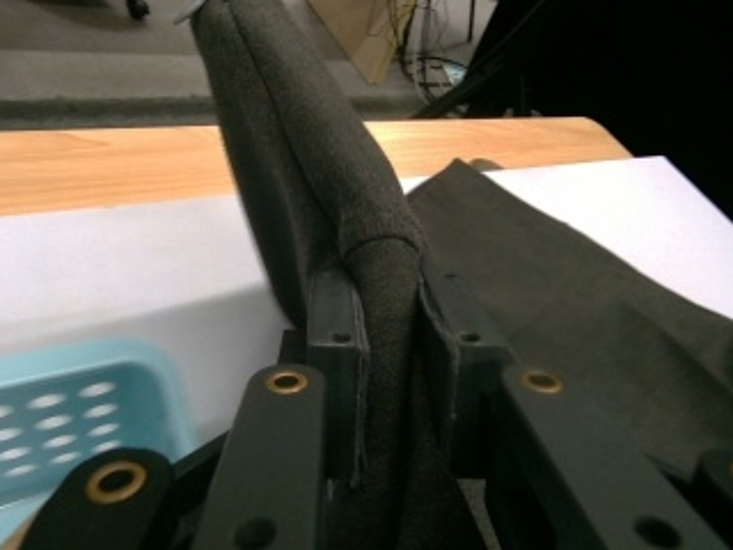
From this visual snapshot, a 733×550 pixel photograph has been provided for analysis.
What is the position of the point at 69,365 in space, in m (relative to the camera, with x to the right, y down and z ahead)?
(-0.091, 0.028, 0.146)

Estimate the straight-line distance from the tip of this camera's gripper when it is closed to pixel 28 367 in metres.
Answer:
0.109

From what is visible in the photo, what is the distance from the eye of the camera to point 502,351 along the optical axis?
0.079 m

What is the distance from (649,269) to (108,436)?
43.9cm

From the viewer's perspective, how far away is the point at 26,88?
1157 millimetres

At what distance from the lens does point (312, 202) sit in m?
0.121

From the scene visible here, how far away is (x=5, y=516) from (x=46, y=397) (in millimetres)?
75

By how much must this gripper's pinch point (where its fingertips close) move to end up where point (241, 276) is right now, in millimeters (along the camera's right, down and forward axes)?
(-77, -7, 180)

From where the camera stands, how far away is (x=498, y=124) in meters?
0.561

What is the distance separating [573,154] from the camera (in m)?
0.573

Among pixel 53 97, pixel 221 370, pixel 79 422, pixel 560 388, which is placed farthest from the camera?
pixel 53 97

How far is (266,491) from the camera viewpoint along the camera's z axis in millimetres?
51

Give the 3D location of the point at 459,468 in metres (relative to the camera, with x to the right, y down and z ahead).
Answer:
(0.015, 0.031, 0.081)

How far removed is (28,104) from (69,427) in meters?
1.276

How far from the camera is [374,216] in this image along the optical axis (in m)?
0.104

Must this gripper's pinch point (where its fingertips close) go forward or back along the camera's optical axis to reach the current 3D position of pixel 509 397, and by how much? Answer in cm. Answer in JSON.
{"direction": "back", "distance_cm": 4.4}

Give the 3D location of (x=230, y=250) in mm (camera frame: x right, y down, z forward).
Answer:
(-84, -15, 301)

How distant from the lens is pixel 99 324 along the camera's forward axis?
245 millimetres

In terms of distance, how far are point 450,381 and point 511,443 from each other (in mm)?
14

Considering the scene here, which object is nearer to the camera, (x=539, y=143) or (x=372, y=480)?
(x=372, y=480)

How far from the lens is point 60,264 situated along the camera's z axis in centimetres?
25.7

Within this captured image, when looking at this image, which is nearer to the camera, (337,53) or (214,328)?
(214,328)

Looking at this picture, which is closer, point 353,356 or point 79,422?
point 353,356

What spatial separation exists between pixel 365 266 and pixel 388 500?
0.043 meters

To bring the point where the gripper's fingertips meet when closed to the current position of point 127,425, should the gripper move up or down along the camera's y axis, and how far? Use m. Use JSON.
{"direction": "down", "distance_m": 0.049}

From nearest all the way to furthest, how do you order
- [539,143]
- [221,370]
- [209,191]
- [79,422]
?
1. [79,422]
2. [221,370]
3. [209,191]
4. [539,143]

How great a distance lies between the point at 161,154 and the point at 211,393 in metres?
0.201
